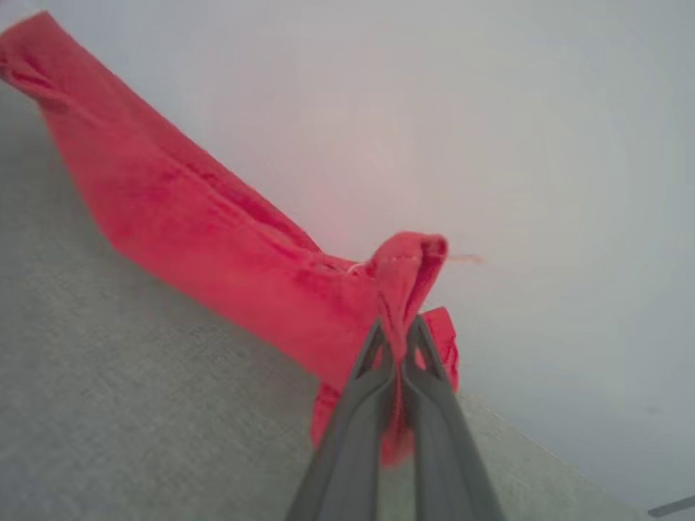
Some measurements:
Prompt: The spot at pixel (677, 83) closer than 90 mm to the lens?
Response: no

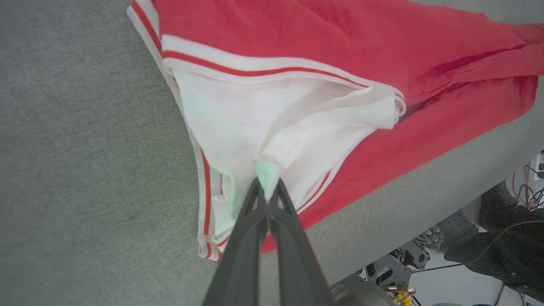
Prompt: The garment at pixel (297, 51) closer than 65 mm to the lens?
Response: no

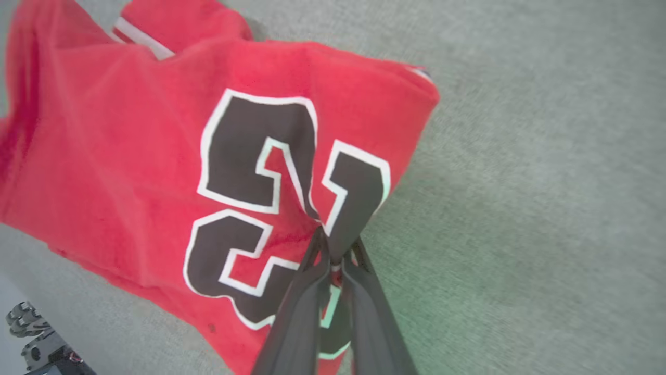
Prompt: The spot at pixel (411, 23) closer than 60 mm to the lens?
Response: no

